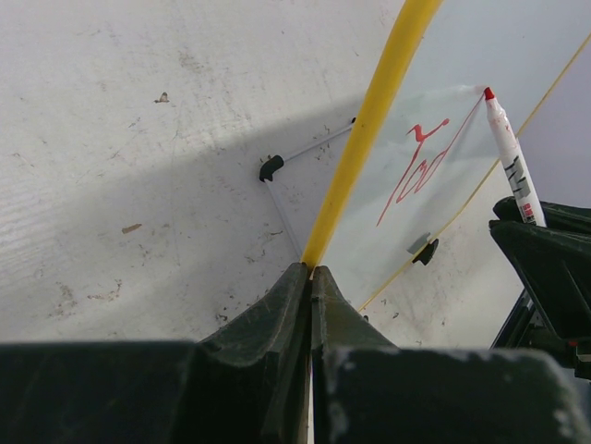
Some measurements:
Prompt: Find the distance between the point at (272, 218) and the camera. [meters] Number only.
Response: 0.328

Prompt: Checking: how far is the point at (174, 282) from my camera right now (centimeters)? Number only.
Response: 26.9

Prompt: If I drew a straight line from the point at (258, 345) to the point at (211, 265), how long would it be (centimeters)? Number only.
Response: 21.8

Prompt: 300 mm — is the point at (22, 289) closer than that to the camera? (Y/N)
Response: Y

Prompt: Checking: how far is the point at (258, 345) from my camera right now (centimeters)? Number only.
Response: 7.5

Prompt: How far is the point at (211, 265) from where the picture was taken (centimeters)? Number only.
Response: 28.7

